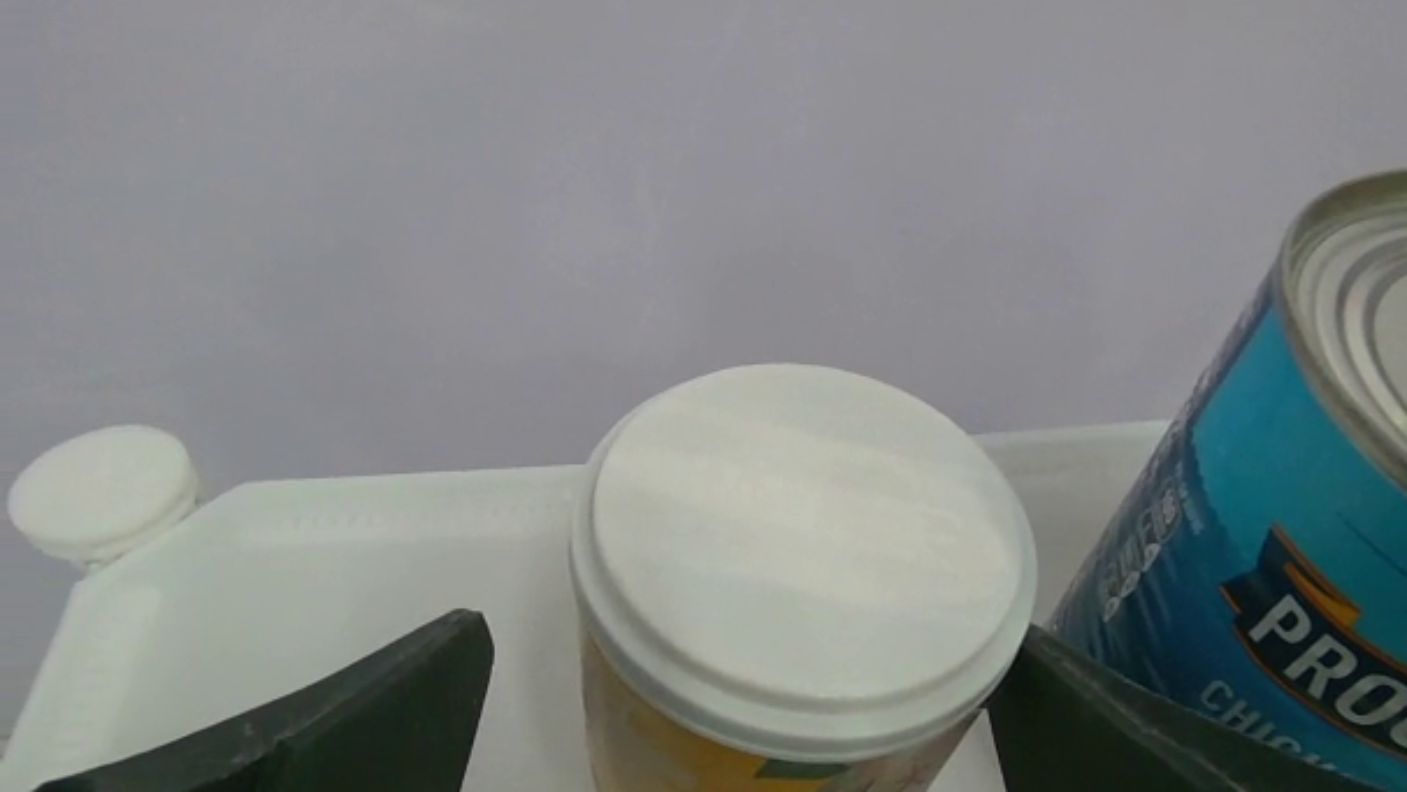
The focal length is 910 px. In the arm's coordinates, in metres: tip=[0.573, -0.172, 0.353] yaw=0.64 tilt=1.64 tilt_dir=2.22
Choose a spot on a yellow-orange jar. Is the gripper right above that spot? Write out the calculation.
Yellow-orange jar: at (806, 565)
Where the gripper would land: (725, 638)
Gap right in the image ≈ 0.009 m
Gap up in the image ≈ -0.010 m (as if seen from straight overhead; perspective puts the point's pixel above the landing spot)
Image right, in the arm's axes = (cos(yaw), sin(yaw)) = (cos(0.64), sin(0.64)) = (0.802, 0.597)
Image up, in the arm's axes = (-sin(yaw), cos(yaw)) = (-0.597, 0.802)
Move = gap right × image right + gap up × image up = 0.009 × (0.802, 0.597) + (-0.010) × (-0.597, 0.802) = (0.013, -0.003) m
Target = tip + move = (0.573, -0.172) + (0.013, -0.003) = (0.586, -0.175) m
Length of the move = √(0.013² + (-0.003)²) = 0.013 m
Lined up (within 0.02 m)? 0.013 < 0.02, so yes
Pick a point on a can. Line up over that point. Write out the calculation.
Can: at (1287, 570)
Where the gripper would land: (725, 638)
Gap right in the image ≈ 0.066 m
Gap up in the image ≈ -0.019 m (as if seen from straight overhead; perspective puts the point's pixel above the landing spot)
Image right, in the arm's axes = (cos(yaw), sin(yaw)) = (cos(0.64), sin(0.64)) = (0.802, 0.597)
Image up, in the arm's axes = (-sin(yaw), cos(yaw)) = (-0.597, 0.802)
Move = gap right × image right + gap up × image up = 0.066 × (0.802, 0.597) + (-0.019) × (-0.597, 0.802) = (0.064, 0.024) m
Target = tip + move = (0.573, -0.172) + (0.064, 0.024) = (0.637, -0.148) m
Length of the move = √(0.064² + 0.024²) = 0.068 m
Already lined up (within 0.02 m)? 0.068 ≥ 0.02, so no
